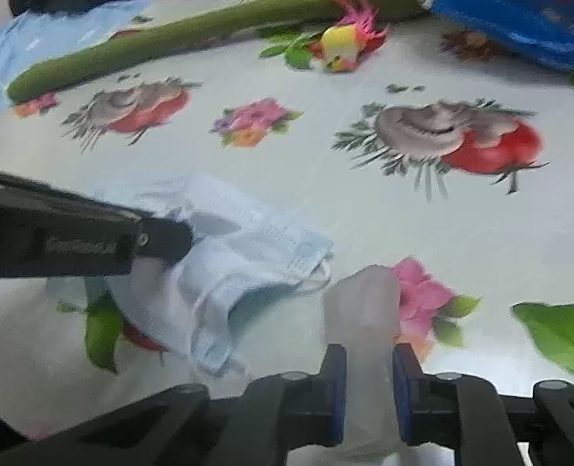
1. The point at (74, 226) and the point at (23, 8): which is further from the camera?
the point at (23, 8)
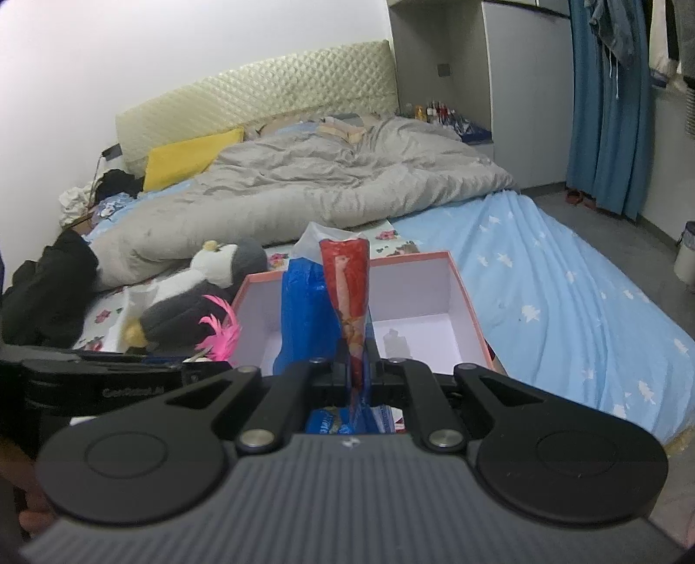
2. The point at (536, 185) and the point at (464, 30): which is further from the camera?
the point at (536, 185)
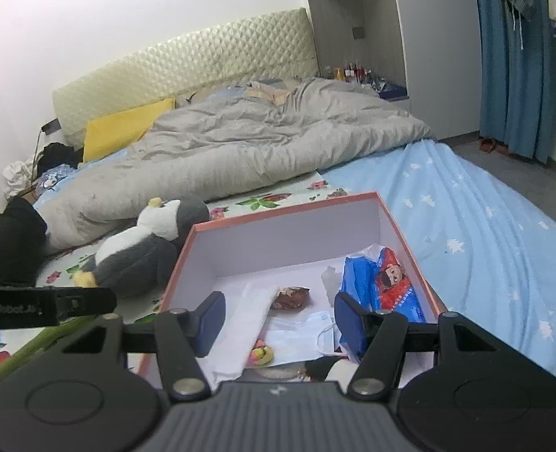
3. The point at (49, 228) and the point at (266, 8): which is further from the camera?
the point at (266, 8)
